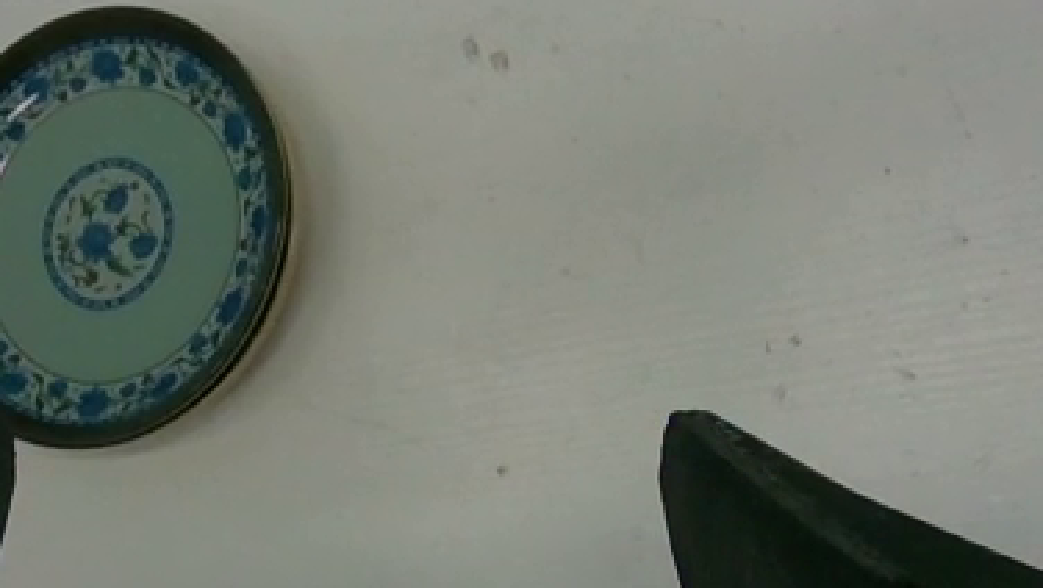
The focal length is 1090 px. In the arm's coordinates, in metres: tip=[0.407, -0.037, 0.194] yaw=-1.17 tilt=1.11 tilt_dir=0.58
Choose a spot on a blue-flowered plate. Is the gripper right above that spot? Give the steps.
Blue-flowered plate: pixel (104, 201)
Spot straight below the gripper: (580, 484)
Error right in the picture ≈ -0.163 m
Error up in the picture ≈ 0.103 m
Picture right, in the arm's axes = (cos(yaw), sin(yaw)) = (cos(-1.17), sin(-1.17)) = (0.390, -0.921)
Picture up, in the arm's axes = (-sin(yaw), cos(yaw)) = (0.921, 0.390)
Move = error right · picture right + error up · picture up = -0.163 · (0.390, -0.921) + 0.103 · (0.921, 0.390) = (0.031, 0.190) m
New position = tip + move = (0.407, -0.037) + (0.031, 0.190) = (0.438, 0.153) m
Length of the move = √(0.031² + 0.190²) = 0.193 m
Lined up (within 0.02 m)? 0.193 ≥ 0.02, so no
